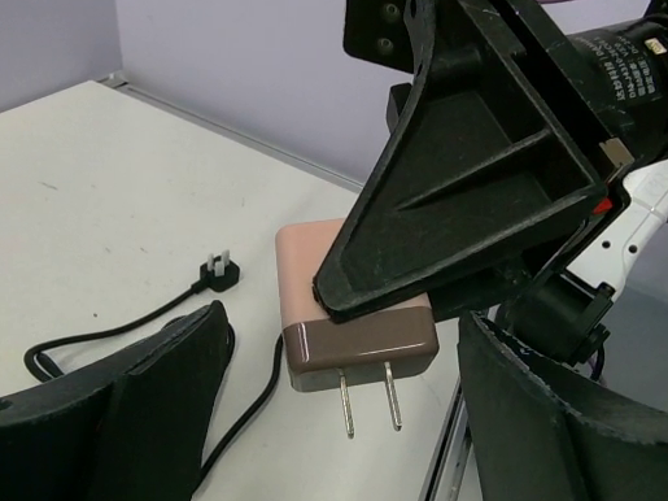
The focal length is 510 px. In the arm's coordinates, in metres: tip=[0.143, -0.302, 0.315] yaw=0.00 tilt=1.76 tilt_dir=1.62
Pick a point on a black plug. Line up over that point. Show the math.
Black plug: pixel (221, 271)
Going straight down, the gripper lands at: (341, 319)
Gap right in the image ~ -0.092 m
Gap up in the image ~ 0.304 m
Image right, in the arm's axes = (cos(yaw), sin(yaw)) = (cos(0.00), sin(0.00)) = (1.000, 0.000)
Image up, in the arm's axes = (-sin(yaw), cos(yaw)) = (0.000, 1.000)
Move = gap right * image right + gap up * image up = -0.092 * (1.000, 0.000) + 0.304 * (0.000, 1.000) = (-0.092, 0.304) m
Goal = tip + move = (0.143, -0.302) + (-0.092, 0.304) = (0.051, 0.002) m
Distance to move = sqrt((-0.092)**2 + 0.304**2) = 0.318 m
Lined up already (within 0.02 m)? 0.318 >= 0.02, so no
